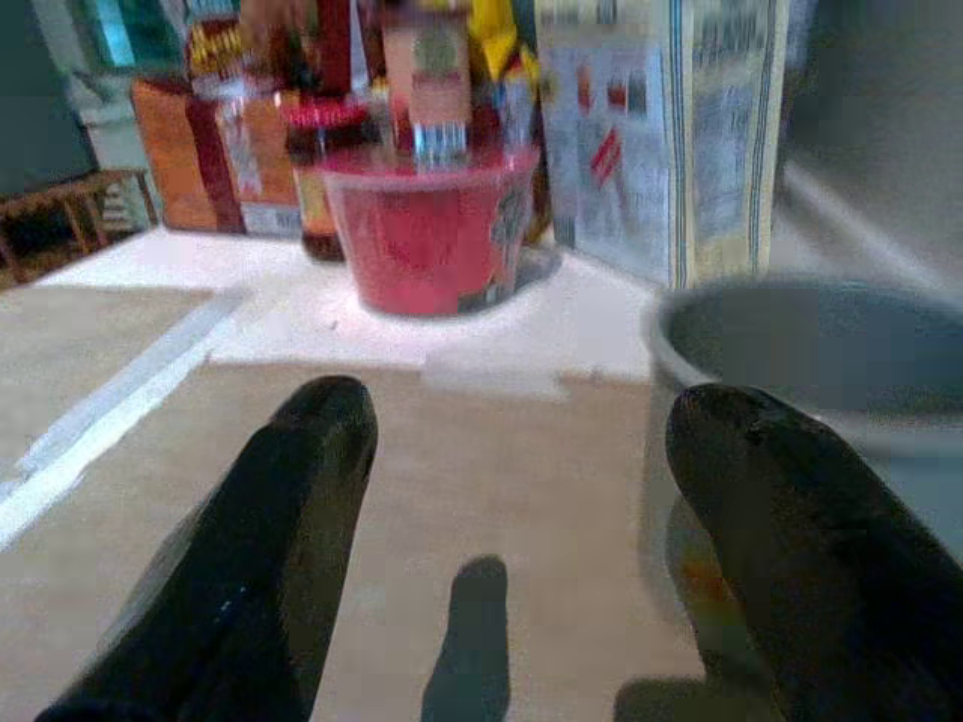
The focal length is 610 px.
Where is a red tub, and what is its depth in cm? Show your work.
Location: (429, 236)
Edge pixels: (339, 230), (524, 230)
Size in pixels = 524 - 339 = 185 px
True size: about 10.8 cm
Distance from the camera = focal length * true size / size in pixels = 610 * 10.8 / 185 = 35.6 cm
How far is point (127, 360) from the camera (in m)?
0.326
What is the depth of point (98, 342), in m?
0.346
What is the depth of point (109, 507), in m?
0.220
